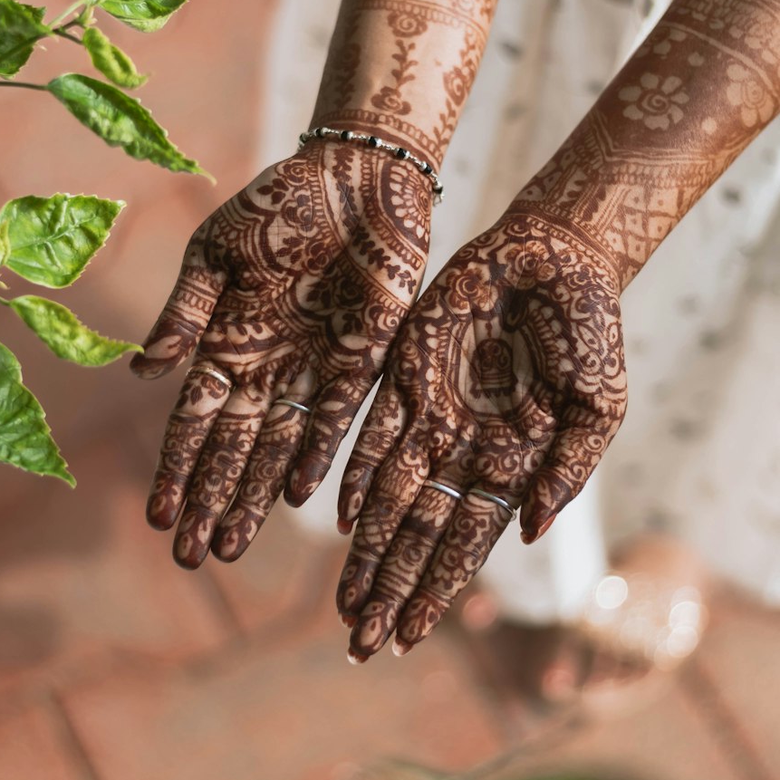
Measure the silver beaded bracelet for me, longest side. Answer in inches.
Roughly 2.5 inches
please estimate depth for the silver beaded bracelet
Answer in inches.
Roughly 32.4 inches
